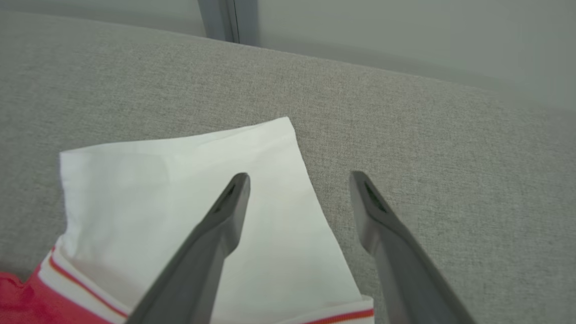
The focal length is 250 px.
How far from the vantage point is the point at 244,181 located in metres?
0.101

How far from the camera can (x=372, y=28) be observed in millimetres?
445

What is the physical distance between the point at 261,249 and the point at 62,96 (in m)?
0.169

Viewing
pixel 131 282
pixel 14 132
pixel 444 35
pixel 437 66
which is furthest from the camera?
pixel 437 66

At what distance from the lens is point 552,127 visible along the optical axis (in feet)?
0.741

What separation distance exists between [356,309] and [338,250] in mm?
32

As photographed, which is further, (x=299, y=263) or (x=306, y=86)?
(x=306, y=86)

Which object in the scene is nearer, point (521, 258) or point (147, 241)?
point (147, 241)

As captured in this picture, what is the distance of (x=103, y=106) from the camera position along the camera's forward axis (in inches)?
6.51

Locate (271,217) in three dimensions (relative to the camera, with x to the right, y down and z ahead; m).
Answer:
(-0.010, 0.034, 0.153)

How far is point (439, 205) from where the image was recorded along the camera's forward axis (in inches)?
6.76

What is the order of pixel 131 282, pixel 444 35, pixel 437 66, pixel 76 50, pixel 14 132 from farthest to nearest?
pixel 437 66 > pixel 444 35 > pixel 76 50 > pixel 14 132 > pixel 131 282

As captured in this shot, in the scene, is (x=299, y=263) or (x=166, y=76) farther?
(x=166, y=76)

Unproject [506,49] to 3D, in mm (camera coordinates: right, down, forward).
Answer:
(388, -201, 426)

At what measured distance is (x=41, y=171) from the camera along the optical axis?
5.67 inches

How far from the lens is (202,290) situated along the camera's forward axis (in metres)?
0.062

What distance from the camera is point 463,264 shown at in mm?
159

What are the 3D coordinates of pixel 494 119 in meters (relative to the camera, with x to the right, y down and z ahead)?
(0.182, -0.037, 0.215)

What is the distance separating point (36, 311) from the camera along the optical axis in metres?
0.120

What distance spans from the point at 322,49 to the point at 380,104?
1.153 ft

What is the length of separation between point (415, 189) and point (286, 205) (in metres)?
0.093

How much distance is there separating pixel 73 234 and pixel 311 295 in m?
0.130

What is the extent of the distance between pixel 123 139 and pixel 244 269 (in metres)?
0.111
